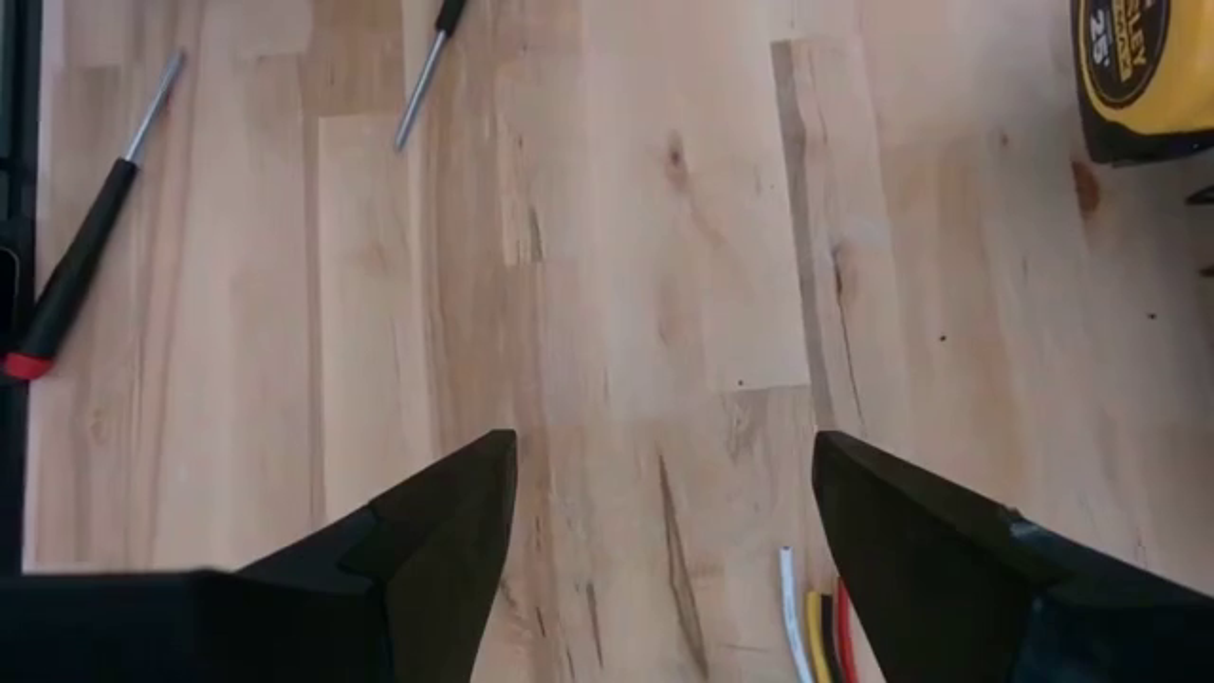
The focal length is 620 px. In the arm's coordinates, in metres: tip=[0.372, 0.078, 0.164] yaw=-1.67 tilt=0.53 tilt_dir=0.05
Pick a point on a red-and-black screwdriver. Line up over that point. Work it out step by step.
Red-and-black screwdriver: pixel (31, 359)
Going straight down, the gripper lands at: (666, 448)
Gap right in the picture ≈ -0.282 m
Gap up in the picture ≈ 0.038 m
Picture right, in the arm's axes = (cos(yaw), sin(yaw)) = (cos(-1.67), sin(-1.67)) = (-0.099, -0.995)
Picture up, in the arm's axes = (-sin(yaw), cos(yaw)) = (0.995, -0.099)
Move = gap right · picture right + gap up · picture up = -0.282 · (-0.099, -0.995) + 0.038 · (0.995, -0.099) = (0.066, 0.277) m
Target = tip + move = (0.372, 0.078) + (0.066, 0.277) = (0.438, 0.355) m
Distance to move = √(0.066² + 0.277²) = 0.285 m
Lined up to begin with (within 0.02 m)? 0.285 ≥ 0.02, so no
